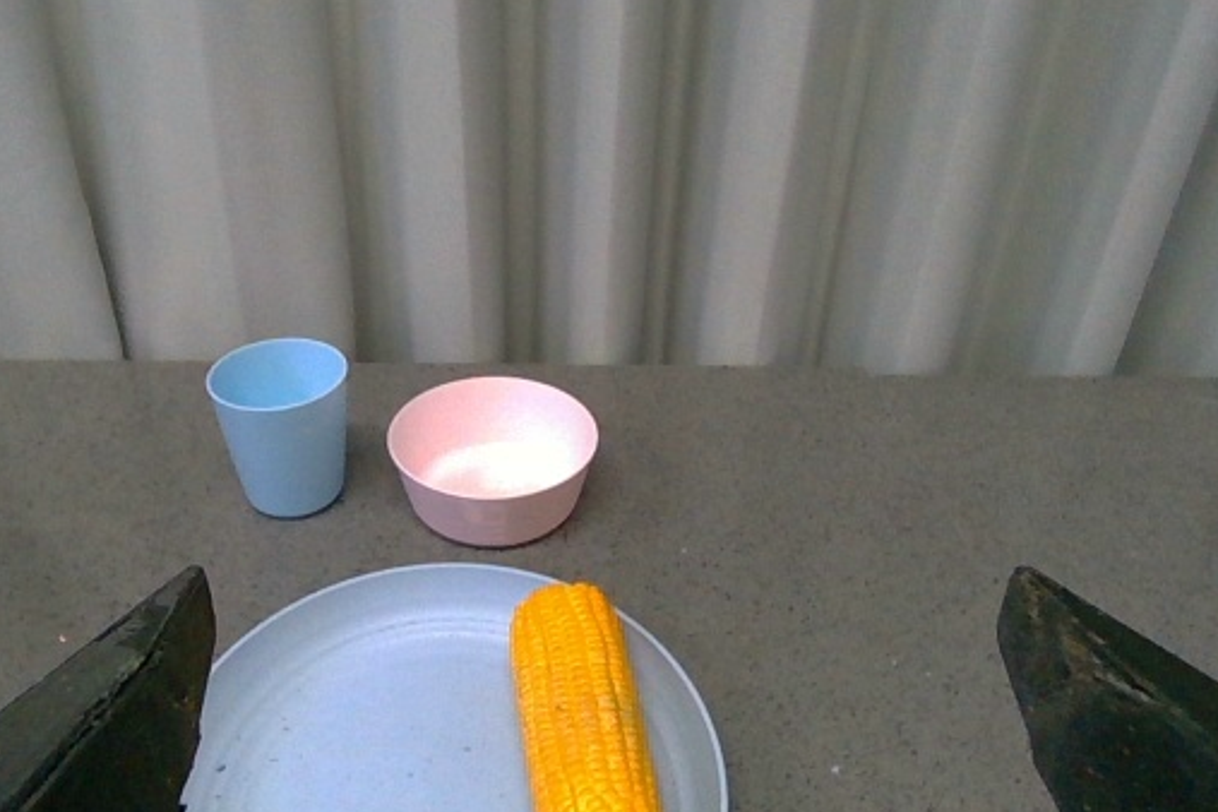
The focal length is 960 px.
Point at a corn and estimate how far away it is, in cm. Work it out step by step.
Pixel: (575, 688)
Edges: (529, 777), (650, 756)
Size in pixels = √((650 - 529)² + (777 - 756)²) = 123 px
Actual size ≈ 4.6 cm
Depth = focal length · actual size / size in pixels = 960 · 4.6 / 123 = 35.9 cm
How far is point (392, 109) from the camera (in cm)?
63.6
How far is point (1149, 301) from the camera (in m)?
0.679
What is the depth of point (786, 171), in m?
0.630
